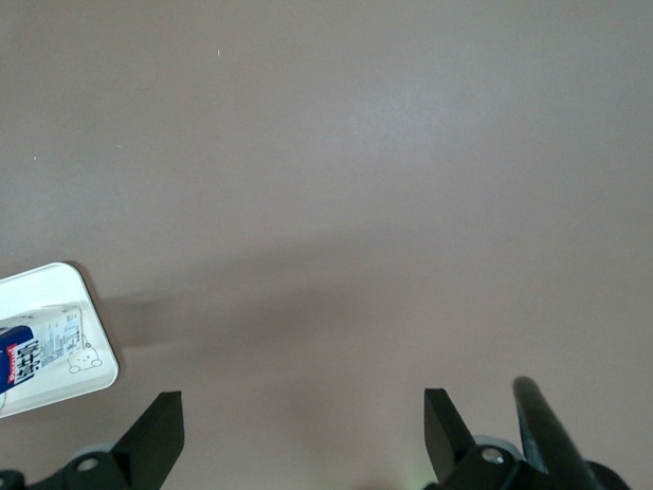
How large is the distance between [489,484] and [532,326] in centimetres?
60.6

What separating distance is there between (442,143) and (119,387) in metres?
0.649

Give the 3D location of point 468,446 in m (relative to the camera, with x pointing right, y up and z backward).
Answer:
(0.040, -0.056, -0.113)

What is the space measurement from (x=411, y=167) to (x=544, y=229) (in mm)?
218

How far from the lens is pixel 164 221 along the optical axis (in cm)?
63.0

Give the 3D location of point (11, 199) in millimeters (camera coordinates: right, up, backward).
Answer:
(-490, 71, -636)

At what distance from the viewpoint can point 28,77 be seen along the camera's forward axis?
0.605 meters

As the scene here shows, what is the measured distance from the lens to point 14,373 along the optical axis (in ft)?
1.701

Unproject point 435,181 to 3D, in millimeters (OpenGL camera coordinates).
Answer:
(159, 93, -597)

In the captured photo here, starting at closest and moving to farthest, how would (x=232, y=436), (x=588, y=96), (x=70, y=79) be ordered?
(x=588, y=96), (x=70, y=79), (x=232, y=436)

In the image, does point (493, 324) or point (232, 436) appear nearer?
point (493, 324)

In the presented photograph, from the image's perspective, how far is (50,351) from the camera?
22.95 inches

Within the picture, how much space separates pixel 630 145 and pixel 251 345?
63.5 cm

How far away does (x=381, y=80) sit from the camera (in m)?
0.578

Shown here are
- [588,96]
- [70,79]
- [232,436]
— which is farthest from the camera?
[232,436]

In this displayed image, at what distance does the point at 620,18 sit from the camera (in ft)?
1.795

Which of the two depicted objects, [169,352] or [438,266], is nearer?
[438,266]

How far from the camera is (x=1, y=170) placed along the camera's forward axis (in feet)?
2.067

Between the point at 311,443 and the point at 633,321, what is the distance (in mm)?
543

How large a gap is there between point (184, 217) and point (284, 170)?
0.555ft

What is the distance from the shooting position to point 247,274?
636 mm

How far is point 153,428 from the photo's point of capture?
125 mm

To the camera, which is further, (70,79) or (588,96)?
(70,79)
